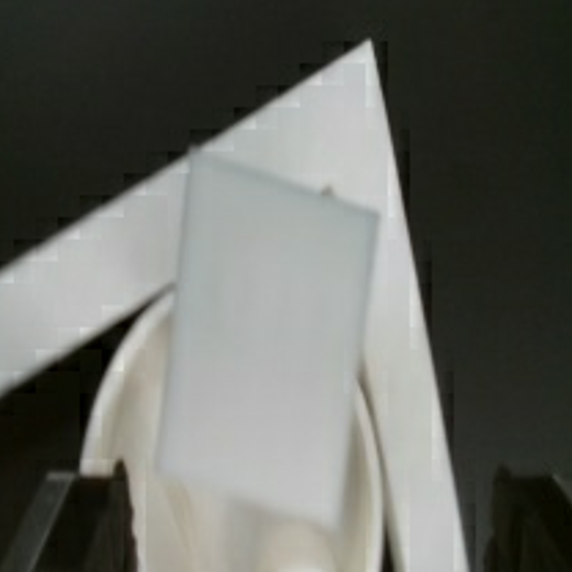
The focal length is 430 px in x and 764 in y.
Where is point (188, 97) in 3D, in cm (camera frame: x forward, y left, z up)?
(16.6, 3.7, 4.1)

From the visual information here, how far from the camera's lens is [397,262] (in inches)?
5.64

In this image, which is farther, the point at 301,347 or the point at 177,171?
the point at 177,171

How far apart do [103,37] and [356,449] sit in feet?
0.421

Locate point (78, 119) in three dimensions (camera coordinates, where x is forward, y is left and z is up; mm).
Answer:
(164, 79, 35)

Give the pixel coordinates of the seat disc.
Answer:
[130, 449]

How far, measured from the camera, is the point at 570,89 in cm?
17.4

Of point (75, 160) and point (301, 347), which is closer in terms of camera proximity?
point (301, 347)

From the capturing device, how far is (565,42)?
0.566 ft

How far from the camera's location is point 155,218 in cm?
13.9

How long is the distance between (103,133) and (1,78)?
0.039 meters

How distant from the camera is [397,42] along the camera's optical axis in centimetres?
16.9

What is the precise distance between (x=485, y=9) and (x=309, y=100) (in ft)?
0.267

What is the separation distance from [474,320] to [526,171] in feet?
0.128

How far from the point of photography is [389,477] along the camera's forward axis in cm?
14.9

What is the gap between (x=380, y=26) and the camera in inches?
6.63

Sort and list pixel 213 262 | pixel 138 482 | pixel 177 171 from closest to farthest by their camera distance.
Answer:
1. pixel 213 262
2. pixel 177 171
3. pixel 138 482

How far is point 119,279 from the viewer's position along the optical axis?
0.139m
